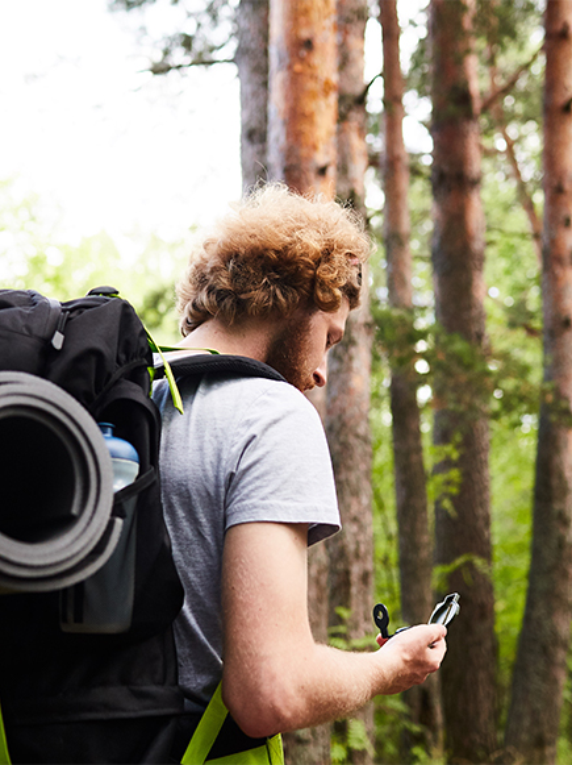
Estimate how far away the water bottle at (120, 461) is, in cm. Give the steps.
Edge pixels: (106, 422), (122, 489)
True size ≈ 11.7 cm
Size in the image = sqrt((122 - 106)^2 + (489 - 422)^2) = 69 px
Focal length ≈ 740 px
Depth = focal length * true size / size in the image = 740 * 11.7 / 69 = 125.5 cm
